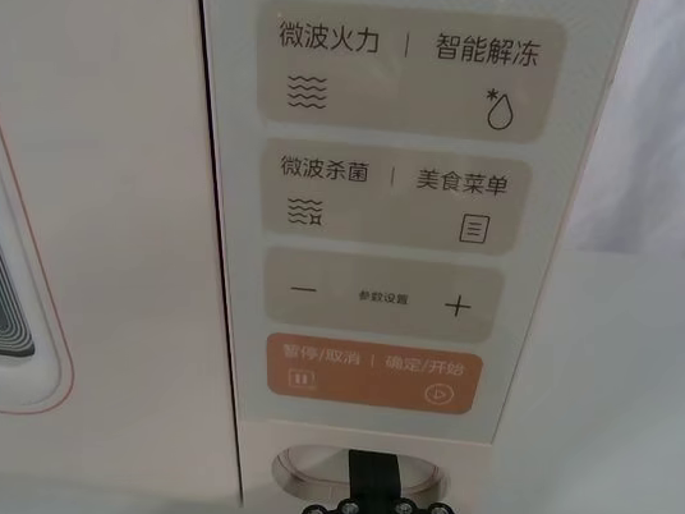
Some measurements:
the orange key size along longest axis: 6 cm
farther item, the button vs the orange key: the button
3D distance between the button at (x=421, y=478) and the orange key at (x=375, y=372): 5 cm
